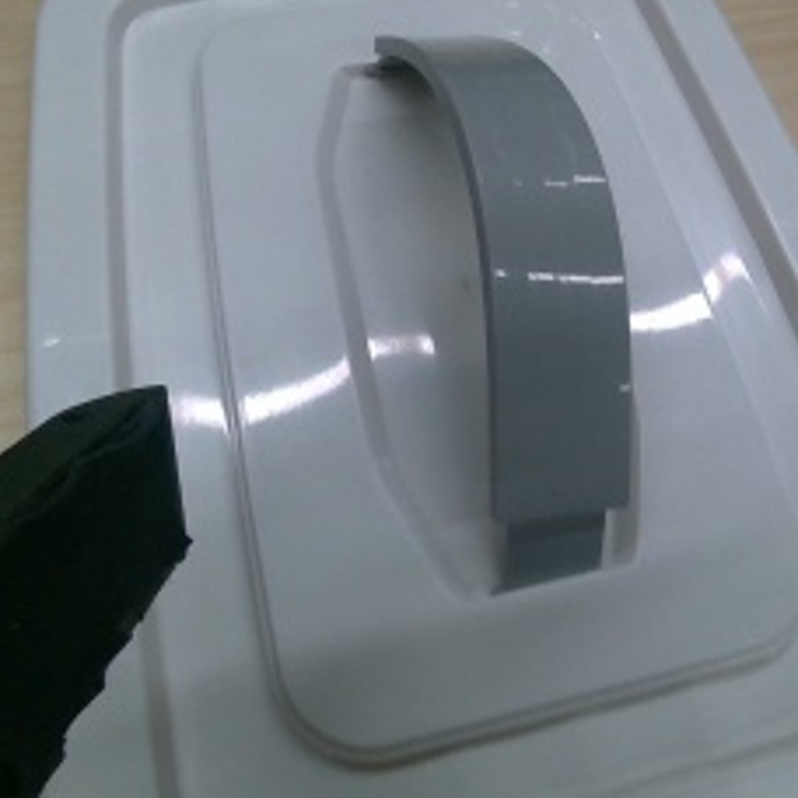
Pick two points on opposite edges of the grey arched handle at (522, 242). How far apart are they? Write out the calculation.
True size ≈ 9.9 cm
Endpoints: (477, 43), (596, 565)
Apparent size = √((596 − 477)² + (565 − 43)²) = 535 px
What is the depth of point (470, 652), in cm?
12.7
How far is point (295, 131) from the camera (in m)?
0.176
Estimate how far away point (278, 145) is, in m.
0.173
